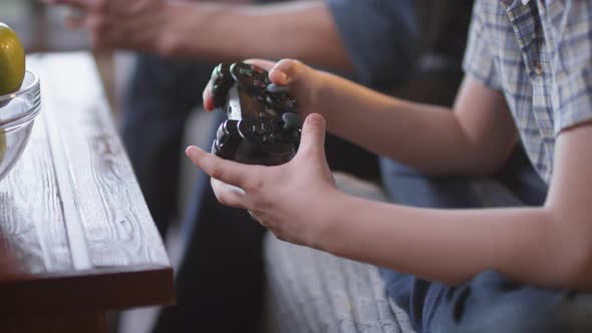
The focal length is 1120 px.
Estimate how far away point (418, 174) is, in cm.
148.5
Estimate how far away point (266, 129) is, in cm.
111.5
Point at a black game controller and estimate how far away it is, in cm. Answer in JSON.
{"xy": [254, 116], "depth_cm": 116.5}
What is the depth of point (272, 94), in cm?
123.9
